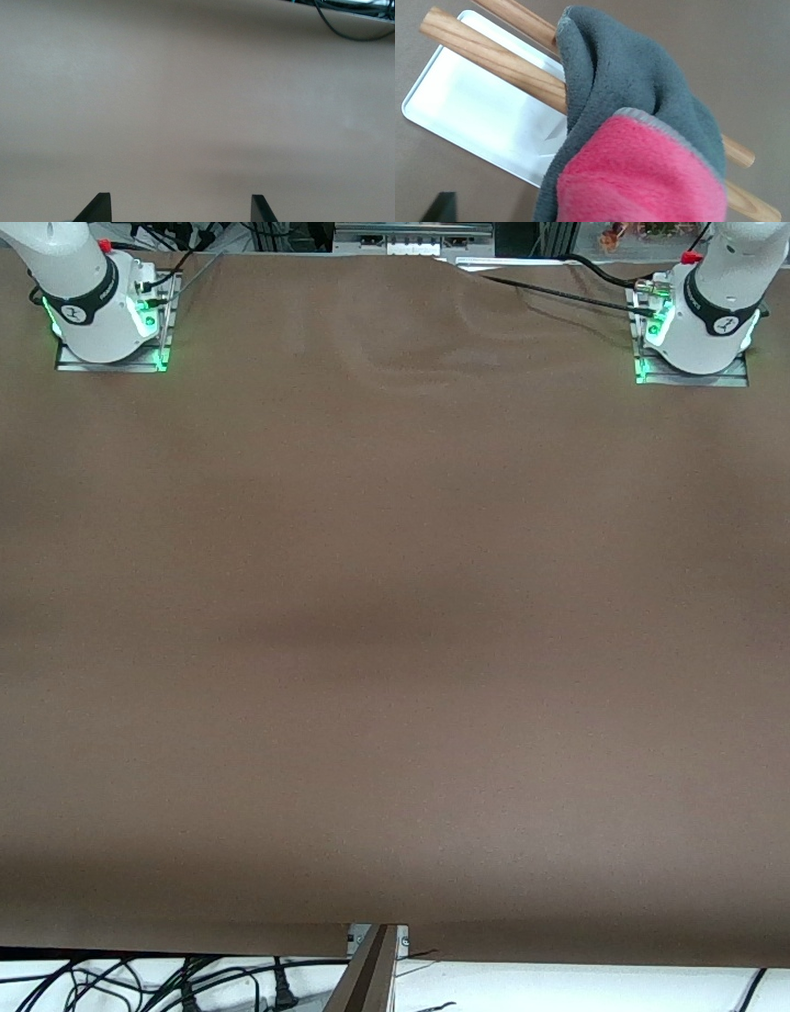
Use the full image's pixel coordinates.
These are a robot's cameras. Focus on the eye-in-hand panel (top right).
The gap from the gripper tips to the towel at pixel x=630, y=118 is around 6.6 centimeters.
